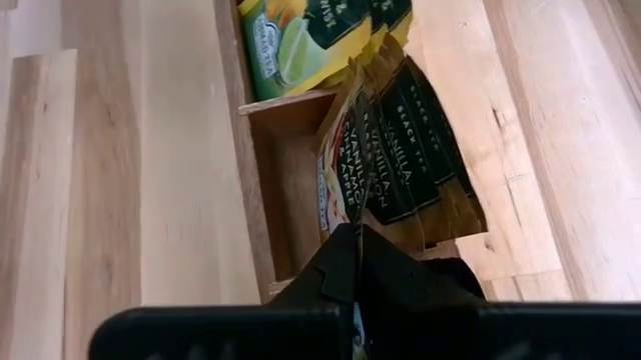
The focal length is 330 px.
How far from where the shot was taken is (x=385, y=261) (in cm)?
7.6

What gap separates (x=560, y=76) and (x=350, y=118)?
0.151 meters

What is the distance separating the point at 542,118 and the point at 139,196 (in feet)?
0.775

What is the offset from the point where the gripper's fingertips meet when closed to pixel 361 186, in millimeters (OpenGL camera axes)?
(2, 16, -5)

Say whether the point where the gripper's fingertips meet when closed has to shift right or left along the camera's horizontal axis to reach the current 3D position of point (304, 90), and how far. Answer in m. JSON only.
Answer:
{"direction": "left", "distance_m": 0.020}

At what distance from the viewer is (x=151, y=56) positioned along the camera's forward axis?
0.690 ft

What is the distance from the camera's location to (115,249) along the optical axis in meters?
0.182

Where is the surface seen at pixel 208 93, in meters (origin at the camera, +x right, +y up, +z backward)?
(-0.073, 0.053, -0.202)

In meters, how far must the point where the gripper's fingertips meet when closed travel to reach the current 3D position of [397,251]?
0.028

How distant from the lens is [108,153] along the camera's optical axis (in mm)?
196

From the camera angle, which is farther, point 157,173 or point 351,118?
point 157,173

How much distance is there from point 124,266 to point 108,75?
0.123 metres

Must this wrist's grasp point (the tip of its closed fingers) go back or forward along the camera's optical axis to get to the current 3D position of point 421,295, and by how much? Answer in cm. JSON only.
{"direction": "back", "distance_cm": 4.8}

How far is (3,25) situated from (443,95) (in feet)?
0.975

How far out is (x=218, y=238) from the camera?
0.592 ft

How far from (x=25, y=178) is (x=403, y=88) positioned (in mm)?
227

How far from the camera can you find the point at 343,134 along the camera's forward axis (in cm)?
12.3

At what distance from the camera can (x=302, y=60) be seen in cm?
14.3

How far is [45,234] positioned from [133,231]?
0.053 meters

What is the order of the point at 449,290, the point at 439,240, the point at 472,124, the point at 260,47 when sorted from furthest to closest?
the point at 472,124
the point at 260,47
the point at 439,240
the point at 449,290

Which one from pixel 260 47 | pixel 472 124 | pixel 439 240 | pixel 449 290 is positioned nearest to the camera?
pixel 449 290

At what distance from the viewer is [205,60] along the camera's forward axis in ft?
0.680

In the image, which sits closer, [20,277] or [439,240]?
[439,240]

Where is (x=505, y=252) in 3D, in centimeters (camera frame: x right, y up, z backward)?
(9.3, -3.8, -16.9)

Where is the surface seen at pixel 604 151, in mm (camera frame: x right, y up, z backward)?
(153, 15, -177)

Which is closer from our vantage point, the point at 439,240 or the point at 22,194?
the point at 439,240

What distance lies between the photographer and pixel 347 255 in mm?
79
